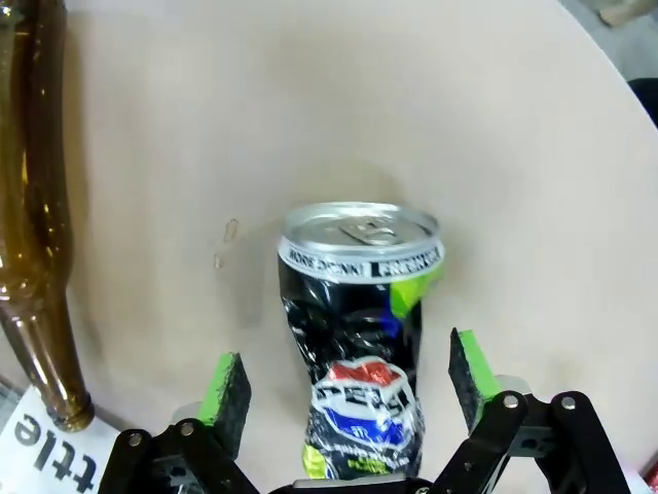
Find the distance between the surface at 485,407 and the dark can @ 361,340. (Unit: inches) Answer: 2 in
The dark can @ 361,340 — depth (inches)? Answer: 5 in
Tell me how far into the scene the brown bottle @ 35,227 sits, measured from the camera. (Unit: inches) Answer: 4 in
Estimate depth: the surface at 485,407. (Unit: inches) Answer: 4 in
At what distance from the camera does the surface at 494,50 appear (inches)? Answer: 5 in
